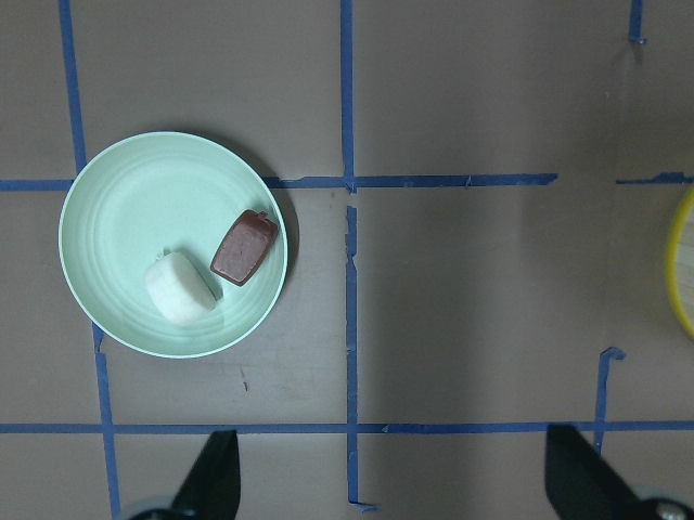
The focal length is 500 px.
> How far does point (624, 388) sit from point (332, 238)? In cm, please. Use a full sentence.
distance from point (332, 238) to point (624, 388) is roughly 31.5 centimeters
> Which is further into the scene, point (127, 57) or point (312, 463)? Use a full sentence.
Between point (127, 57) and point (312, 463), the one lying at greater depth is point (312, 463).
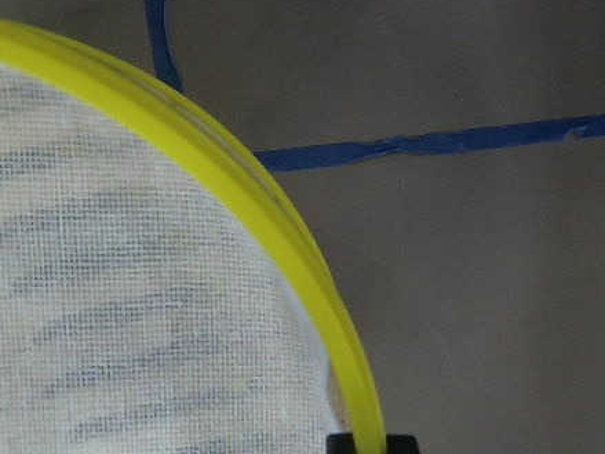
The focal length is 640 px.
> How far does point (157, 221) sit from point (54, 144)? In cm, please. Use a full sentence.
distance from point (54, 144) to point (157, 221) is roughly 3.0 centimeters
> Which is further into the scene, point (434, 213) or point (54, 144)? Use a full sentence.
Between point (434, 213) and point (54, 144), the one lying at greater depth is point (434, 213).
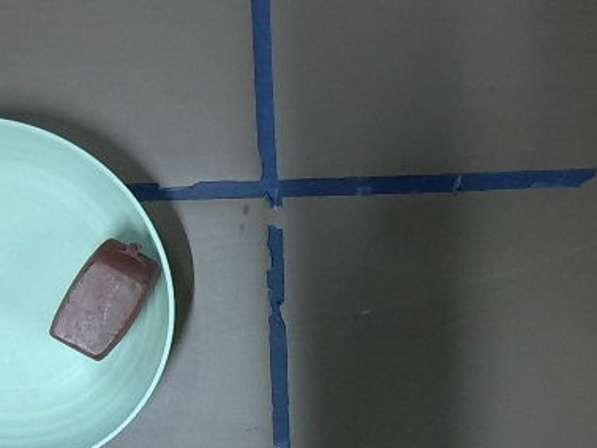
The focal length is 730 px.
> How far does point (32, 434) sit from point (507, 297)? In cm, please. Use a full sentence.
distance from point (507, 297) to point (32, 434) is roughly 29.0 centimeters
